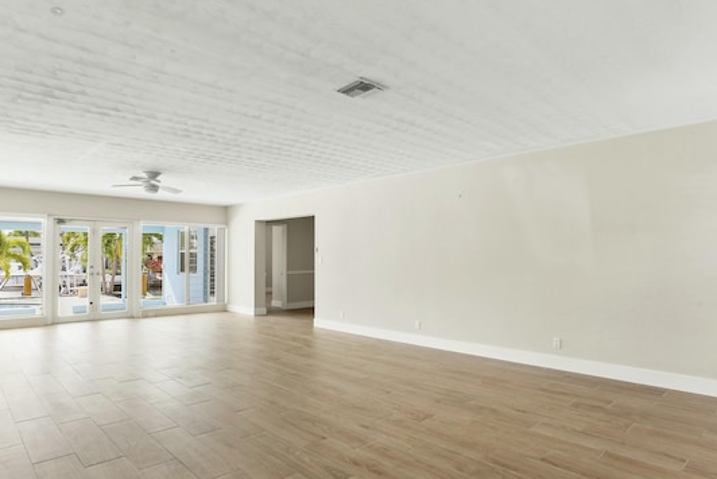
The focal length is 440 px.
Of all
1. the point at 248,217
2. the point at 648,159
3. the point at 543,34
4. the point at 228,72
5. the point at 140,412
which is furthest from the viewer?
the point at 248,217

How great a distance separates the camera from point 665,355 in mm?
4463

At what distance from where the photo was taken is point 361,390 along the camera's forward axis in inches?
172

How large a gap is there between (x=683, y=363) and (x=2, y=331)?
33.3 feet

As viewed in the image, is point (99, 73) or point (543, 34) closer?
point (543, 34)

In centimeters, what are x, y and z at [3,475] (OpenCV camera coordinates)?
(-216, 143, 265)

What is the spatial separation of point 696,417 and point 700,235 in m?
1.72

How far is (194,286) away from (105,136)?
6672 millimetres

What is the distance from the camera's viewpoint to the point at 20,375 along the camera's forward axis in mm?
4863

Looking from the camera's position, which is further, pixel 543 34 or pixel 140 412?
pixel 140 412

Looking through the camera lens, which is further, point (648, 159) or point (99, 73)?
point (648, 159)

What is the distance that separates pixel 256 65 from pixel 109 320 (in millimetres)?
8147

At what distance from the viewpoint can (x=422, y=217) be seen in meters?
6.67

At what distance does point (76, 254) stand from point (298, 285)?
208 inches

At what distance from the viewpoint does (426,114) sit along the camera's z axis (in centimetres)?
405

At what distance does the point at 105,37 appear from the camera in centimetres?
256

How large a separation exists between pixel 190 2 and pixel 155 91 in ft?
4.68

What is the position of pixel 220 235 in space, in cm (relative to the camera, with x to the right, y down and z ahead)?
(-349, -10, 1109)

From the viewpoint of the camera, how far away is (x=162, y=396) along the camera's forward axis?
4.18m

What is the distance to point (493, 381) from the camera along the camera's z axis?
4.69 meters

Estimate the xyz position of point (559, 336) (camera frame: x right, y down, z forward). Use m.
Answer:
(2.35, 1.13, 5.19)

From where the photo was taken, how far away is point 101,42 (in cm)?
263

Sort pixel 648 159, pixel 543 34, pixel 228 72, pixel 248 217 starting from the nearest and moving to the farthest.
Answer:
pixel 543 34 → pixel 228 72 → pixel 648 159 → pixel 248 217
